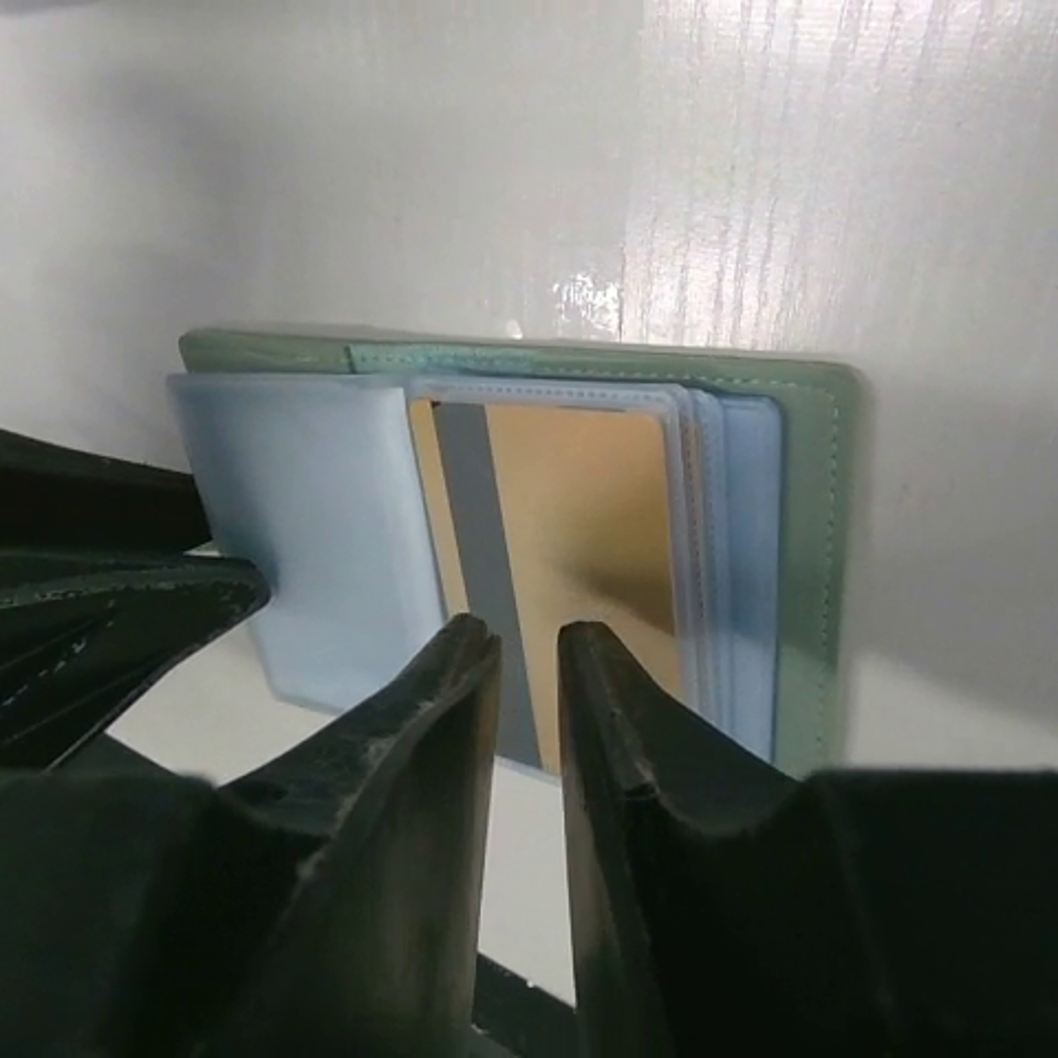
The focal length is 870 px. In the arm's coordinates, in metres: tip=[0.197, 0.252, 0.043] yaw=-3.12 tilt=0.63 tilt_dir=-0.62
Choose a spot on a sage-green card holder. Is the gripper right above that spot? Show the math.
Sage-green card holder: pixel (818, 395)
Where the gripper would land: (595, 563)
Error right in the image ≈ 0.035 m
Error up in the image ≈ 0.038 m
Image right, in the arm's axes = (cos(yaw), sin(yaw)) = (cos(-3.12), sin(-3.12)) = (-1.000, -0.022)
Image up, in the arm's axes = (-sin(yaw), cos(yaw)) = (0.022, -1.000)
Move = error right × image right + error up × image up = 0.035 × (-1.000, -0.022) + 0.038 × (0.022, -1.000) = (-0.034, -0.039) m
New position = tip + move = (0.197, 0.252) + (-0.034, -0.039) = (0.163, 0.213) m
Distance to move = √((-0.034)² + (-0.039)²) = 0.052 m
Lined up (within 0.02 m)? 0.052 ≥ 0.02, so no
